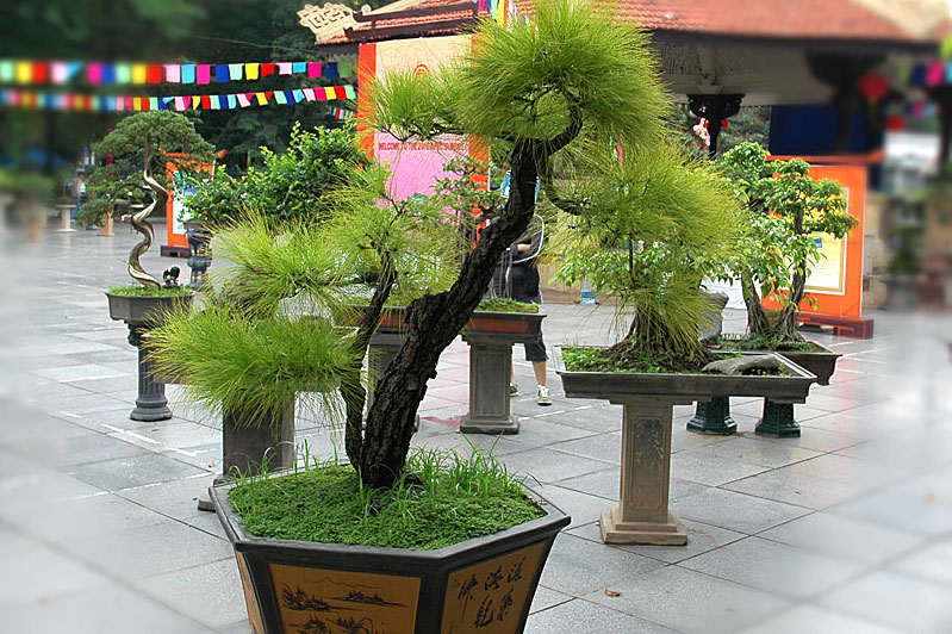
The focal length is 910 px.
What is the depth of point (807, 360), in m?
5.773
